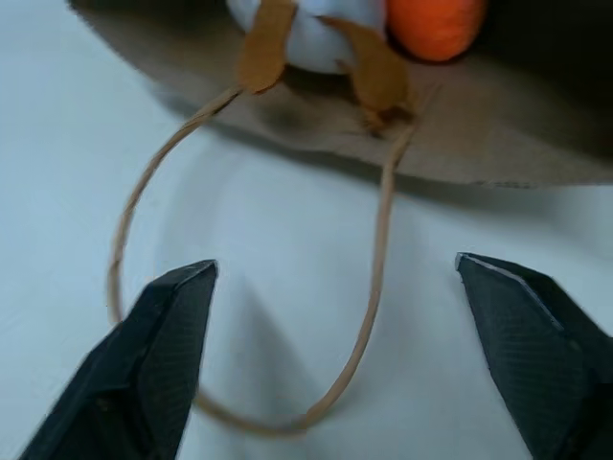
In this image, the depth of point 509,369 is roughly 3.1 in.
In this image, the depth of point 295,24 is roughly 4.9 in.
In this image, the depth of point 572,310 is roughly 2.6 in.
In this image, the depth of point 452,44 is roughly 5.7 in.
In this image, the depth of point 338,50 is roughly 5.0 in.
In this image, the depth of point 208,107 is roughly 5.8 in.
